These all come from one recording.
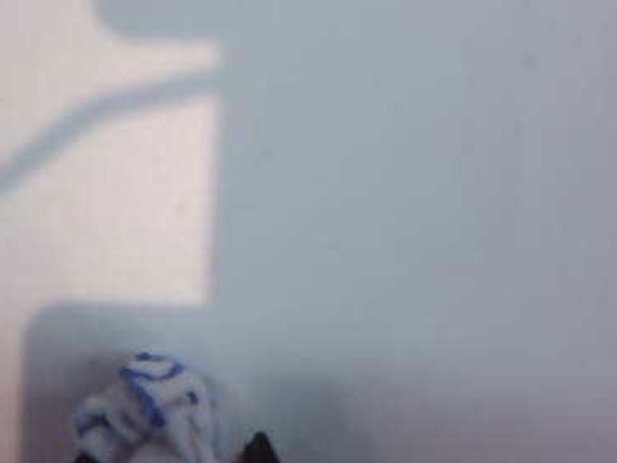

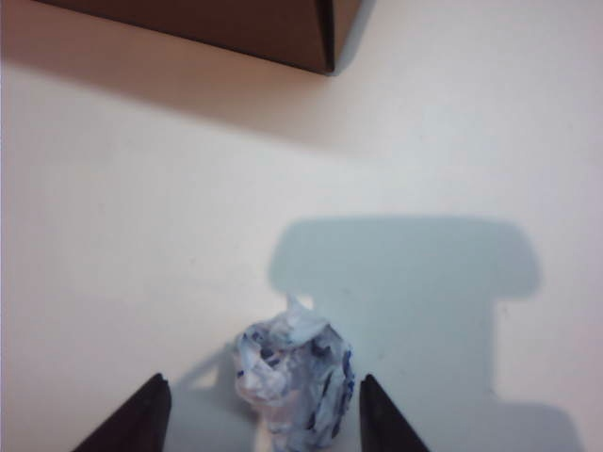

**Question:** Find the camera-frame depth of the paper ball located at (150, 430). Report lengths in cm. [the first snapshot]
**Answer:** 9.7

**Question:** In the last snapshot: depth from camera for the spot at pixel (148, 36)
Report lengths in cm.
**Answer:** 17.2

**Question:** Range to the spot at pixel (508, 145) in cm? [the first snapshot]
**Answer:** 10.7

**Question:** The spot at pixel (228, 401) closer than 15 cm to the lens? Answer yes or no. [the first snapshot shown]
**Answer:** yes

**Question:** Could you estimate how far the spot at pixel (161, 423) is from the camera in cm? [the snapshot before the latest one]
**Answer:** 9.5

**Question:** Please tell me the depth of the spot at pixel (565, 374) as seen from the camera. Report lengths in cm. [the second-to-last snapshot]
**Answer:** 11.3

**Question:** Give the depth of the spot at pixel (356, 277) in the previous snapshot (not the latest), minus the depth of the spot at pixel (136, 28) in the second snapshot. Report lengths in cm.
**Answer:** -6.2

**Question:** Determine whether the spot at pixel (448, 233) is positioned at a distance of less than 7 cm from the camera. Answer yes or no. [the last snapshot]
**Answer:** no

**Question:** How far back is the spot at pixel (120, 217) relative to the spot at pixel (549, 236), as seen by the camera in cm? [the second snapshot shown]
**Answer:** 2.1

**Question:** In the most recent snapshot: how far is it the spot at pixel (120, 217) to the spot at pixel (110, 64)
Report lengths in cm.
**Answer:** 6.4

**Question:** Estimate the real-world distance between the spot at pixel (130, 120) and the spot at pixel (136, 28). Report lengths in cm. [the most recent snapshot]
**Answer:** 4.0

